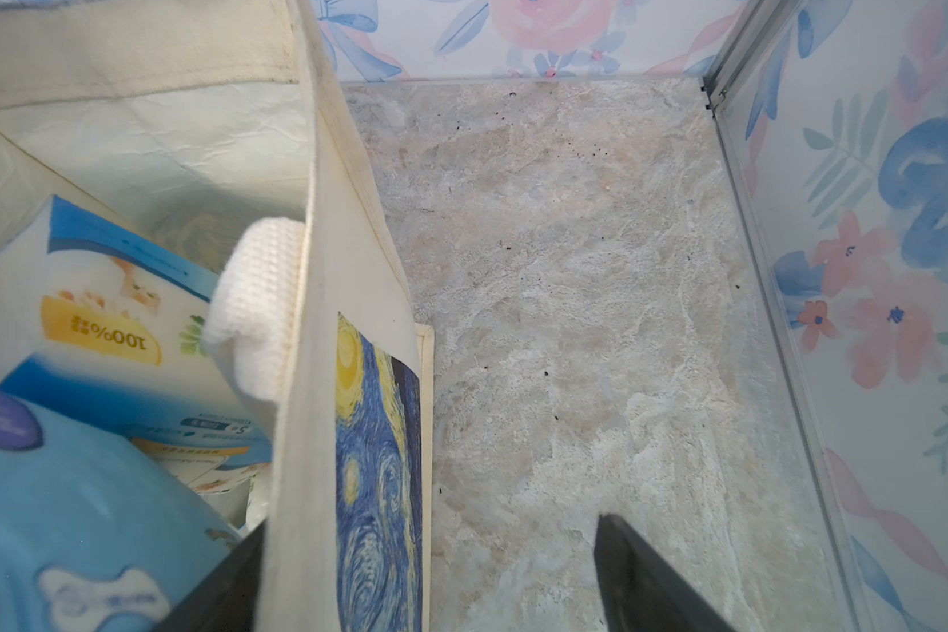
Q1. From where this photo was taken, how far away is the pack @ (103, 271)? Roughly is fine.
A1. 13 cm.

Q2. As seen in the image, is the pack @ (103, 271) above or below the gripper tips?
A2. The pack @ (103, 271) appears above the gripper tips in the image.

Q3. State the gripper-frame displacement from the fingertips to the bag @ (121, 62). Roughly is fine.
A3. Looks like 12 cm to the left, 10 cm up and 10 cm forward.

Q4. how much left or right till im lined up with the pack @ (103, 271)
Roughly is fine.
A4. It comes to 12 cm to the left.

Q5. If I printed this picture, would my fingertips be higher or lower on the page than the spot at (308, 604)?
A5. In the picture, the fingertips appear higher than the spot at (308, 604).

